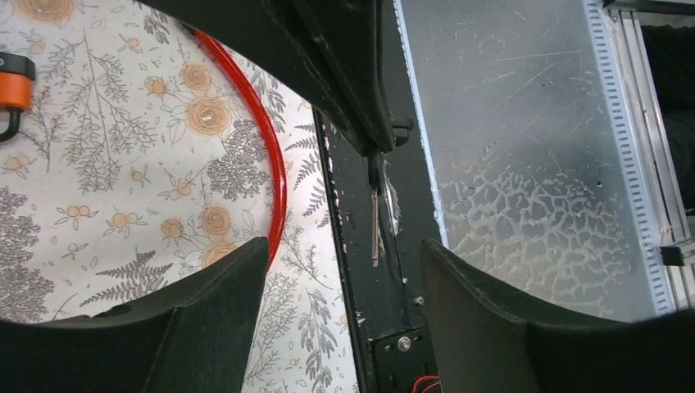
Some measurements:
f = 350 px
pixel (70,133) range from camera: 31.3 cm.
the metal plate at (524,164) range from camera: 47.4 cm.
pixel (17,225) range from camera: 29.3 cm.
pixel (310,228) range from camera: 37.2 cm.
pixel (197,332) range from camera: 8.1 cm.
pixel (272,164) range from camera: 36.1 cm.
